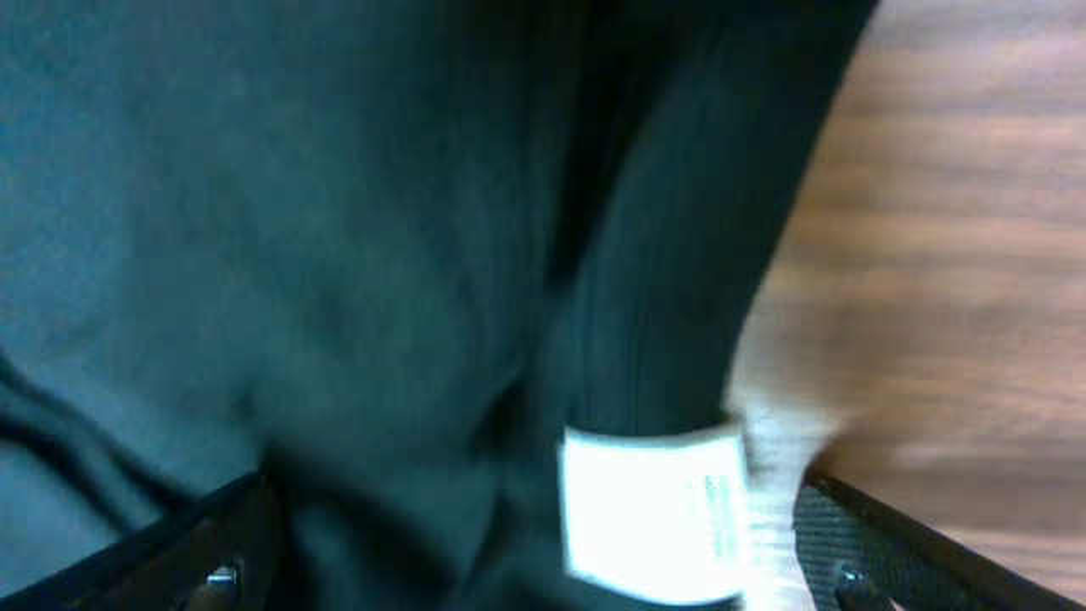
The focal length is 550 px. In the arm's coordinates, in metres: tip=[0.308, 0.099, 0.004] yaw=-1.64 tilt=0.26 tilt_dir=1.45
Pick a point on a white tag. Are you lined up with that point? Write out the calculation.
White tag: at (654, 489)
Going straight down, the gripper lands at: (541, 491)
Offset right in the picture ~ 0.019 m
Offset up in the picture ~ 0.006 m
Picture right, in the arm's axes = (cos(yaw), sin(yaw)) = (cos(-1.64), sin(-1.64)) = (-0.069, -0.998)
Picture up, in the arm's axes = (-sin(yaw), cos(yaw)) = (0.998, -0.069)
Move = offset right * picture right + offset up * picture up = 0.019 * (-0.069, -0.998) + 0.006 * (0.998, -0.069) = (0.005, -0.019) m
New position = tip + move = (0.308, 0.099) + (0.005, -0.019) = (0.313, 0.080) m
Distance to move = sqrt(0.005**2 + (-0.019)**2) = 0.01965 m
Lined up (within 0.02 m)? 0.01965 < 0.02, so yes
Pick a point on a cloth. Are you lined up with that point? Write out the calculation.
Cloth: at (394, 221)
Going straight down, the gripper lands at: (541, 491)
Offset right in the picture ~ -0.022 m
Offset up in the picture ~ 0.049 m
Picture right, in the arm's axes = (cos(yaw), sin(yaw)) = (cos(-1.64), sin(-1.64)) = (-0.069, -0.998)
Picture up, in the arm's axes = (-sin(yaw), cos(yaw)) = (0.998, -0.069)
Move = offset right * picture right + offset up * picture up = -0.022 * (-0.069, -0.998) + 0.049 * (0.998, -0.069) = (0.050, 0.019) m
New position = tip + move = (0.308, 0.099) + (0.050, 0.019) = (0.358, 0.118) m
Distance to move = sqrt(0.050**2 + 0.019**2) = 0.053 m
Lined up (within 0.02 m)? 0.053 >= 0.02, so no
